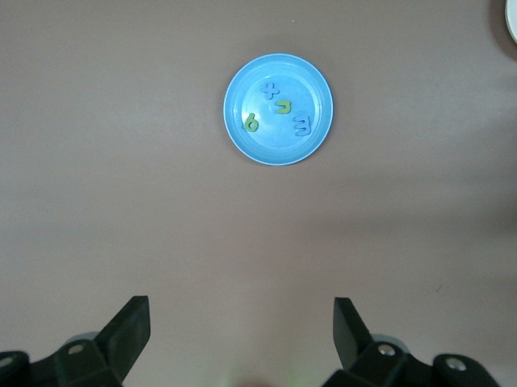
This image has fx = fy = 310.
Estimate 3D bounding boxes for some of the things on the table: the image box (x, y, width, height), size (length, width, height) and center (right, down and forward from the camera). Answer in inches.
1. blue plate: [224, 53, 109, 112], [7.7, 7.7, 0.8], [1.4, -6.1, 23.1] in

